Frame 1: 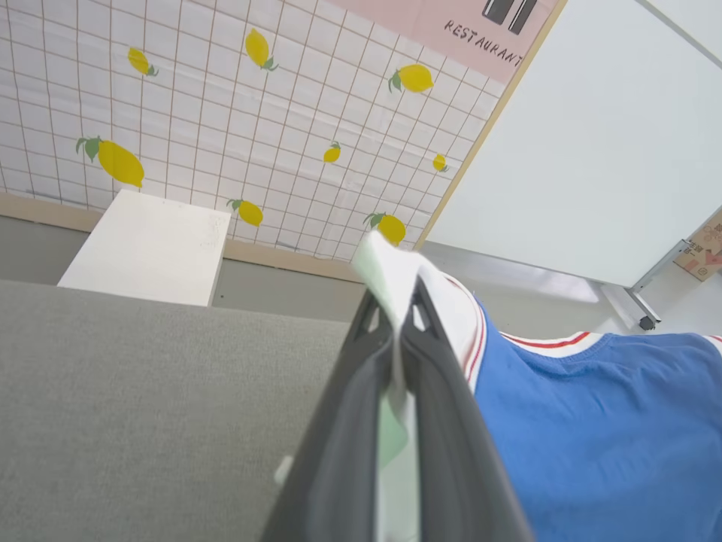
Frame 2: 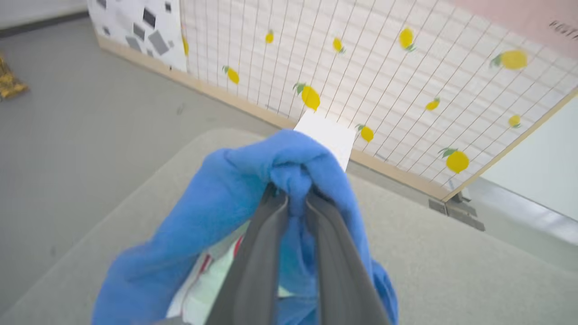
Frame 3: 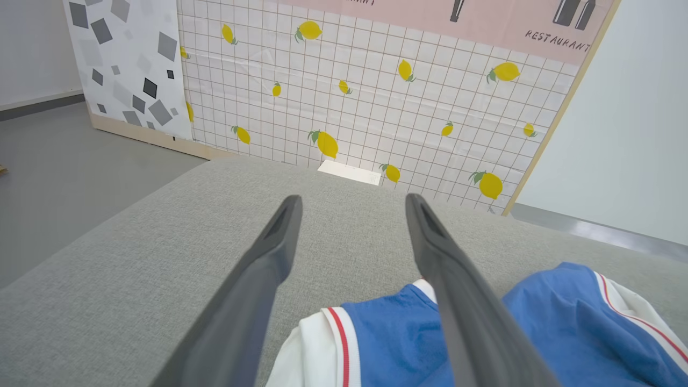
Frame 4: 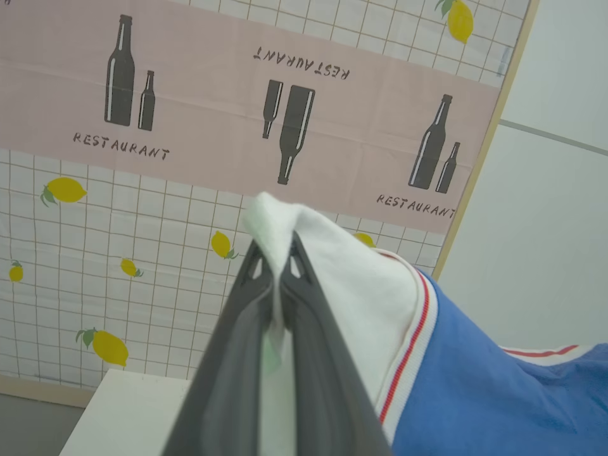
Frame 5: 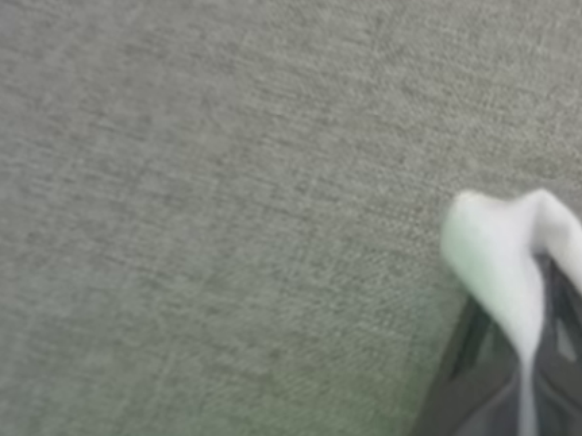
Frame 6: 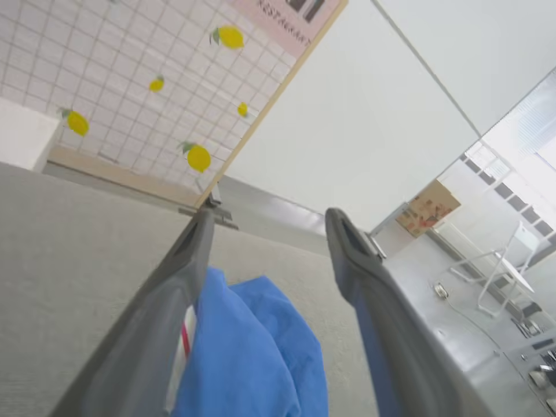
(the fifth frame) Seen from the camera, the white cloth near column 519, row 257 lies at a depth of 8.6 centimeters.
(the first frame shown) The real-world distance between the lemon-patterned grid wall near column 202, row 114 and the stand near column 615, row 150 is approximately 115.6 centimeters.
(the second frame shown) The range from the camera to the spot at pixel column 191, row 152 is 37.7 centimeters.
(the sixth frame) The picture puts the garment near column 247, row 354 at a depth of 24.3 centimeters.
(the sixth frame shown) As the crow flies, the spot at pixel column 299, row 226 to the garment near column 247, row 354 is 124.8 centimeters.
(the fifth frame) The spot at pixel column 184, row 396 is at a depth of 10.6 centimeters.
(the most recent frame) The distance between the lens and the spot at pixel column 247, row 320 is 26.7 centimeters.
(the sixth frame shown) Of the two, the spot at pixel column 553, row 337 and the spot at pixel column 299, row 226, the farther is the spot at pixel column 553, row 337.
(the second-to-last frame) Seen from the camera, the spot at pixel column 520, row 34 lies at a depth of 11.7 centimeters.
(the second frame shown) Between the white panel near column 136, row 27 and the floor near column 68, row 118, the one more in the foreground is the floor.
